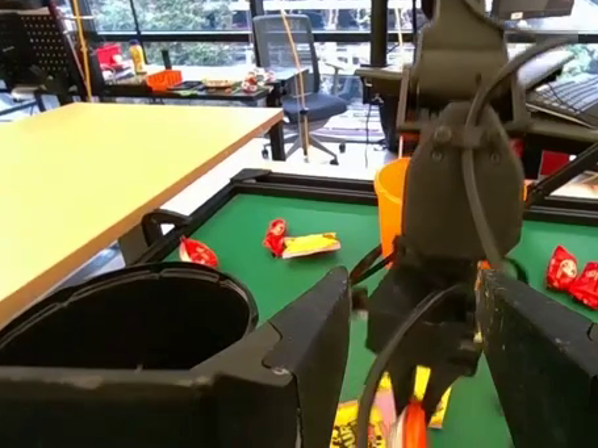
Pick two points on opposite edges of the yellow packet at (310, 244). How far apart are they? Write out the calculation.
Real size ≈ 7.2 cm
Opposite edges: (285, 248), (336, 240)
Apparent size = sqrt((336 - 285)^2 + (248 - 240)^2) = 52 px
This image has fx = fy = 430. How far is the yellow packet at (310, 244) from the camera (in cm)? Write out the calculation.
Distance = focal length * real size / apparent size = 430 * 7.2 / 52 = 59.5 cm
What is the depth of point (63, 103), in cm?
208.2
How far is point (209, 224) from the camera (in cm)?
68.9
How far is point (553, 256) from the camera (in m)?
0.567
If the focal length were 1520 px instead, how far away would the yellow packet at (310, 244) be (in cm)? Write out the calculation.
Distance = focal length * real size / apparent size = 1520 * 7.2 / 52 = 210.5 cm
